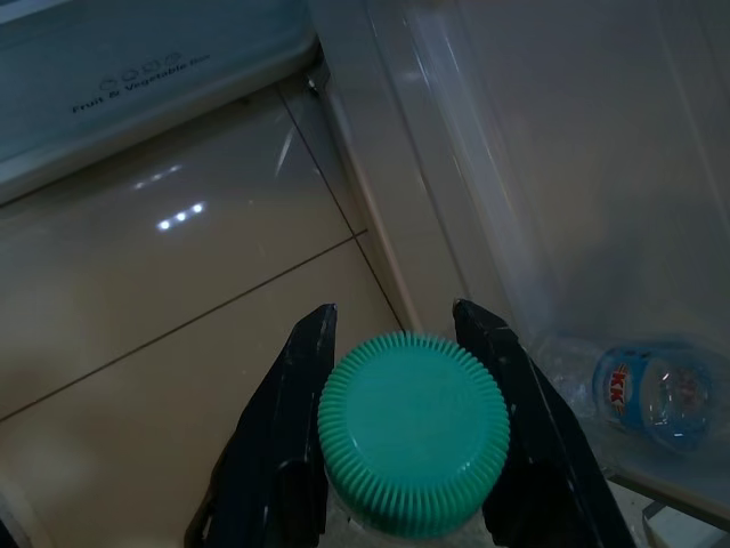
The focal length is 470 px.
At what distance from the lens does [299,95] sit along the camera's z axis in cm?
74.8

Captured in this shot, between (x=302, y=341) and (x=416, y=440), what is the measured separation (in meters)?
0.032

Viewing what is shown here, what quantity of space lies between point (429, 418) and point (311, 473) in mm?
19

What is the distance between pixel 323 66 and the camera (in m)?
0.694

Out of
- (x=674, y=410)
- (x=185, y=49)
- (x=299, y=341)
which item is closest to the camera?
(x=299, y=341)

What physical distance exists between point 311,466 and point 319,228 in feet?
2.257

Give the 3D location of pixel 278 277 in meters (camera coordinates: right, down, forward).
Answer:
(-0.138, 0.008, 0.721)

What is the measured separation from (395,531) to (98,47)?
0.556 meters

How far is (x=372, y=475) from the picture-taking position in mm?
63

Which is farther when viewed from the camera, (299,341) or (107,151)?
(107,151)

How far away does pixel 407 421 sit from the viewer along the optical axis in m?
0.067

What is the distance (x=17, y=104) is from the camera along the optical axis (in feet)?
1.585

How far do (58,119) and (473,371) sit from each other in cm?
62.2

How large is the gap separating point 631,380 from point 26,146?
0.663 m

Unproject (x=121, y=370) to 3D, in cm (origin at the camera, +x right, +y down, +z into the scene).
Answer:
(-34.4, 13.6, 64.6)

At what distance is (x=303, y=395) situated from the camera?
7.7cm

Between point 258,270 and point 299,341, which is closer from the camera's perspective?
point 299,341

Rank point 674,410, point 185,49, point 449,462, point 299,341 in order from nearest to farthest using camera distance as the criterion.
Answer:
point 449,462 < point 299,341 < point 674,410 < point 185,49

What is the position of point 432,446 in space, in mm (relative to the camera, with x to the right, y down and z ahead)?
(9, 24, 65)

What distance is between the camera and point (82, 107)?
0.534m

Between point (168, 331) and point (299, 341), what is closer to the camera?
point (299, 341)

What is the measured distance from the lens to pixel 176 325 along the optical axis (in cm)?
67.1

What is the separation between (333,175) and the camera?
758 mm
